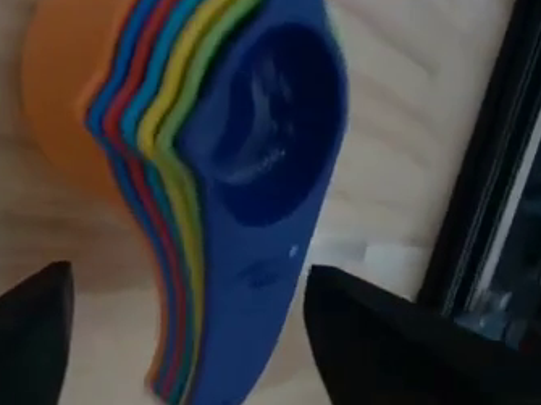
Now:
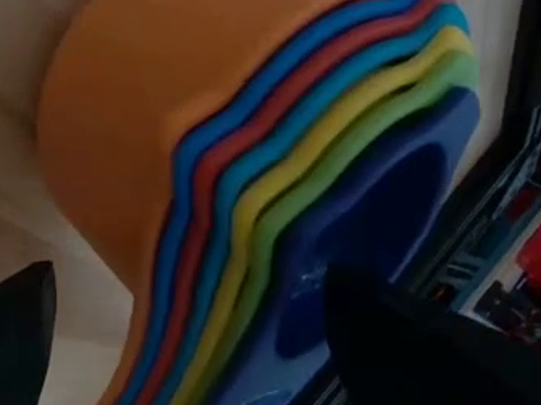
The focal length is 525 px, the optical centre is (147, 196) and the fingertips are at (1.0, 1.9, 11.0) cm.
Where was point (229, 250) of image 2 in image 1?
[156, 169]
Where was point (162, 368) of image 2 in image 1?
[173, 270]
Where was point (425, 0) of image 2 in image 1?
out of view
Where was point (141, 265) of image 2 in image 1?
[122, 206]
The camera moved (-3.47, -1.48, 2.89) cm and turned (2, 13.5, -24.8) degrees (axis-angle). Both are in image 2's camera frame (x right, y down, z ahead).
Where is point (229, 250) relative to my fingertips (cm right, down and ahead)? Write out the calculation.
In image 1: (156, 169)
Lens distortion: small
Without the rotation = (156, 169) rotated by (-2, -13.5, 24.8) degrees = (41, 166)
Disparity in x = 41 - 229 = -188 px
Pixels from centre = 41 - 147 = -106 px
Depth = (focal length * move right - pixels from centre * move ahead) / disparity = (525 * (-3.47) - (-106) * 2.89) / (-188) = (-1821.75 - (-306.34)) / (-188) = -1515.41 / (-188) = 8.1 cm
Right of the camera = (x - centre x) * depth / focal length = (229 - 147) * 8.1 / 525 = 1.3 cm
Down from the camera = (y - centre y) * depth / focal length = (250 - 196) * 8.1 / 525 = 0.8 cm
From the fingertips = (right, down, depth) - fingertips = (1.3, 0.8, 8.1) - (1.0, 1.9, 11.0) = (0.3, -1.1, -2.9) cm
Would closing now pinch that exact spot? no
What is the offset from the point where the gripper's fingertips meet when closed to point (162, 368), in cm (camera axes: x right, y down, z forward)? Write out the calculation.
In image 1: (173, 270)
Lens distortion: small
Without the rotation = (173, 270) rotated by (-2, -13.5, 24.8) degrees = (13, 267)
Disparity in x = 13 - 162 = -149 px
Pixels from centre = 13 - 147 = -134 px
Depth = (focal length * move right - pixels from centre * move ahead) / disparity = (525 * (-3.47) - (-134) * 2.89) / (-149) = (-1821.75 - (-387.26)) / (-149) = -1434.49 / (-149) = 9.6 cm
Right of the camera = (x - centre x) * depth / focal length = (162 - 147) * 9.6 / 525 = 0.3 cm
Down from the camera = (y - centre y) * depth / focal length = (368 - 196) * 9.6 / 525 = 3.1 cm
From the fingertips = (right, down, depth) - fingertips = (0.3, 3.1, 9.6) - (1.0, 1.9, 11.0) = (-0.7, 1.2, -1.4) cm
Would closing now pinch that exact spot? yes
